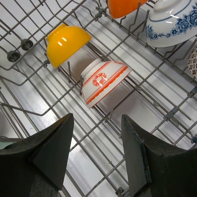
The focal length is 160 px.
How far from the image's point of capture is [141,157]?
2.78 inches

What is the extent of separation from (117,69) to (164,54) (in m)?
0.16

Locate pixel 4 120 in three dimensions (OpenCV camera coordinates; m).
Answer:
(-0.253, 0.058, 0.438)

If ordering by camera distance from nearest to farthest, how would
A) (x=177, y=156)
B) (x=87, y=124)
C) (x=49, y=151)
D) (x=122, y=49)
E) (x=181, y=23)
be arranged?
(x=177, y=156), (x=49, y=151), (x=181, y=23), (x=87, y=124), (x=122, y=49)

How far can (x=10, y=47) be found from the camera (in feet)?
1.67

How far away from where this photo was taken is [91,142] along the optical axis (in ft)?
1.22

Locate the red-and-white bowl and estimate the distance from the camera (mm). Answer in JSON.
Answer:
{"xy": [105, 82], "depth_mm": 267}

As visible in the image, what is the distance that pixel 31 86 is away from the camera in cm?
45.2

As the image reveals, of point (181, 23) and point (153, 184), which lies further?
point (181, 23)

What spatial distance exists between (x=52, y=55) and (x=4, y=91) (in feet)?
0.75

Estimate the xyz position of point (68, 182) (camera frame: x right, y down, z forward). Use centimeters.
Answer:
(-6.7, 18.5, 35.7)

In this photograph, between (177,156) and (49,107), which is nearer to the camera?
(177,156)

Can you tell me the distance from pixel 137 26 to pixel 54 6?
11.33 inches

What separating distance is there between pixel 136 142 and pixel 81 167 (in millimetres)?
312

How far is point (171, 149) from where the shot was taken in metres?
0.07

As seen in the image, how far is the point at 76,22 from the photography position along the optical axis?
48.2 cm

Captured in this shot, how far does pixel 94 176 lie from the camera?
1.144 feet

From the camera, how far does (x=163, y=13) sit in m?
0.28
